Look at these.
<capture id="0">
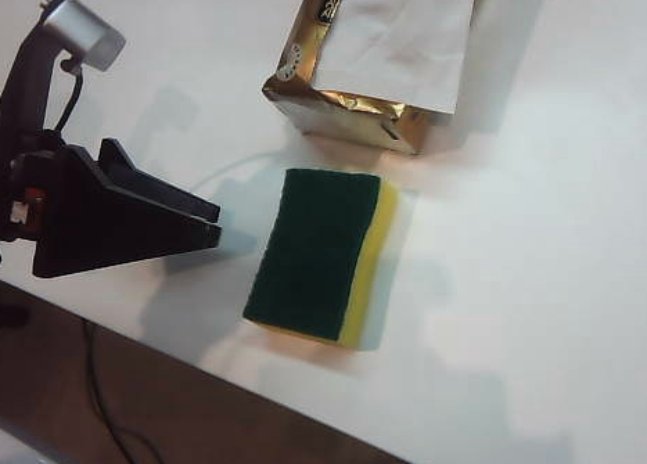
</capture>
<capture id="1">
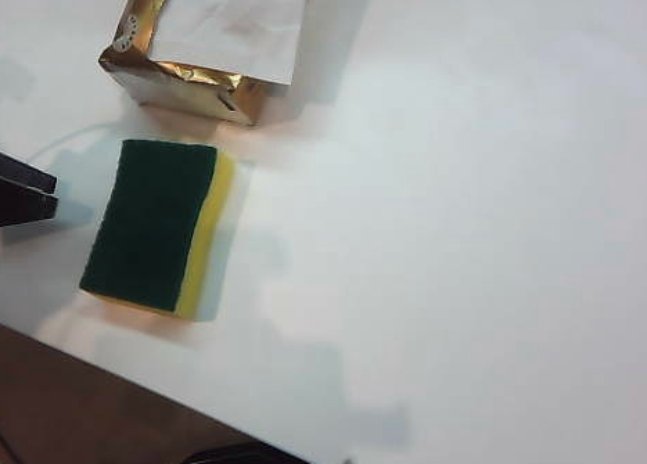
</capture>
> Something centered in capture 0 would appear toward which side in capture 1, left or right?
left
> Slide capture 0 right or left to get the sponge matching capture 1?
left
